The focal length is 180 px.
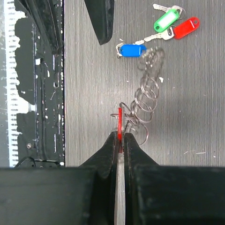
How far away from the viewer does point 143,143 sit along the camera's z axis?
0.35m

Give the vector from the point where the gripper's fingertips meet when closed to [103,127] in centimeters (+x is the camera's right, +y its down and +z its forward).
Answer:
(-2.5, 0.9, 21.5)

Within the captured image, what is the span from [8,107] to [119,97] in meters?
0.24

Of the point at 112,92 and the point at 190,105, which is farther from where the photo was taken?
the point at 112,92

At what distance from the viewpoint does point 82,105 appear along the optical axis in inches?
14.62

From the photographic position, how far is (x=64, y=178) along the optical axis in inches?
1.35

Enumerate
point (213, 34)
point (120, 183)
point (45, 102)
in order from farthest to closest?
point (45, 102)
point (120, 183)
point (213, 34)

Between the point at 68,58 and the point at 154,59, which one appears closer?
the point at 154,59

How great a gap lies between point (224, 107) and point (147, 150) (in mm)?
159

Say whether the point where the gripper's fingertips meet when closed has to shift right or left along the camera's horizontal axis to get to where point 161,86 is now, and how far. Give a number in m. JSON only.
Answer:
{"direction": "right", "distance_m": 0.082}

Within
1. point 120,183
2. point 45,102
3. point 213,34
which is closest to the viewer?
point 213,34

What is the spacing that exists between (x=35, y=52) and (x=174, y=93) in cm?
29.0

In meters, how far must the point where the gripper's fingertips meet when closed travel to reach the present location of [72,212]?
0.11

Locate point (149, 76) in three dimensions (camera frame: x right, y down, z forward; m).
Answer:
(0.068, -0.067, 0.339)

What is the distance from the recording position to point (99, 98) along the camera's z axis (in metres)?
0.36

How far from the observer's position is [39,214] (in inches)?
1.21

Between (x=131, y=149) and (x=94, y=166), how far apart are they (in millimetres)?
30

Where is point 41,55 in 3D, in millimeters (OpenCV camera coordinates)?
(-145, -117, 384)

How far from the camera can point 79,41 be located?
36.6 cm

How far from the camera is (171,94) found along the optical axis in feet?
1.09

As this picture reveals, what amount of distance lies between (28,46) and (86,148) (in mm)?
240

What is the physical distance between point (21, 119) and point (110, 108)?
0.637 ft

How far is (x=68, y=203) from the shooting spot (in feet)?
0.11

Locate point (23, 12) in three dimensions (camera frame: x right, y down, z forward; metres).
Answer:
(-0.181, -0.203, 0.385)

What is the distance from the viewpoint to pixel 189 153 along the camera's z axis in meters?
0.33

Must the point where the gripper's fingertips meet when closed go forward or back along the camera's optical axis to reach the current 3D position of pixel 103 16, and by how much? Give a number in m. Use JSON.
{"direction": "back", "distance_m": 0.036}
